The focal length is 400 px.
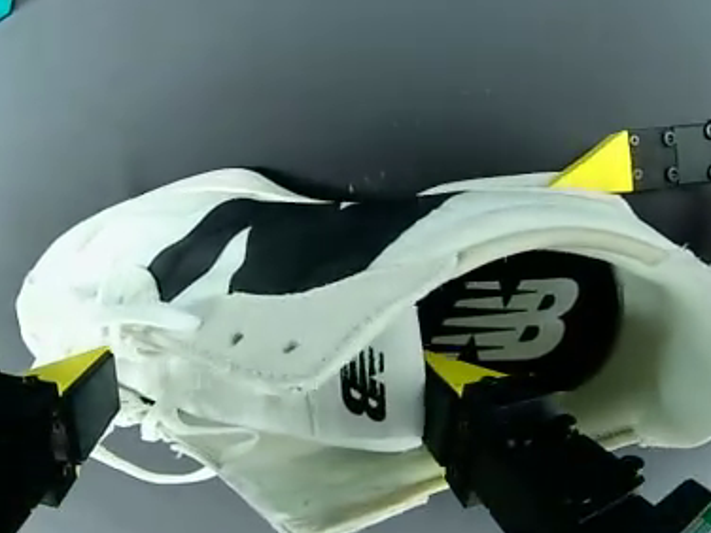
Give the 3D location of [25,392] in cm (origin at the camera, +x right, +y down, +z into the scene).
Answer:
(-6.8, 3.2, 6.2)

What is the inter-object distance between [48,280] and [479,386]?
0.168 meters

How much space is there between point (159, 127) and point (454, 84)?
0.148 metres

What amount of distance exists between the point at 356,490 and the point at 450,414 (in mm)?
33

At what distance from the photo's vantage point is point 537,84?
0.157 metres

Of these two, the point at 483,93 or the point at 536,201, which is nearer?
the point at 536,201

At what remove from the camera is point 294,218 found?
4.69 inches

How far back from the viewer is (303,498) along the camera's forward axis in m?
0.091

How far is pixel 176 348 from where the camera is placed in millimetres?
90

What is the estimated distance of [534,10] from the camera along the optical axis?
0.491 ft

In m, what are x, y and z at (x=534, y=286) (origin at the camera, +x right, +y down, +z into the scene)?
(0.065, 0.009, 0.135)

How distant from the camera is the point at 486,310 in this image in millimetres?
139

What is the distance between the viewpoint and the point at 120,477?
0.226m

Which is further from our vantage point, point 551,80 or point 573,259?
point 551,80

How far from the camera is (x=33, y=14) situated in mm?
172

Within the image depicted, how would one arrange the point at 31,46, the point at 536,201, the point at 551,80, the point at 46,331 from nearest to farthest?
the point at 536,201
the point at 46,331
the point at 551,80
the point at 31,46

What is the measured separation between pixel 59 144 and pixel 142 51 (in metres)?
0.082

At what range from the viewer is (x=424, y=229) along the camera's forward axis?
0.314 ft

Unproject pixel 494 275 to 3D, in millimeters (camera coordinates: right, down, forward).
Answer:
(50, 4, 137)

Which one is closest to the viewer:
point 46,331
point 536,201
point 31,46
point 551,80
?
point 536,201

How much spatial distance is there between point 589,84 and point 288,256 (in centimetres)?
16.2

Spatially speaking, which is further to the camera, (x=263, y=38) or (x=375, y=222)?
(x=263, y=38)

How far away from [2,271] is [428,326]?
290 mm
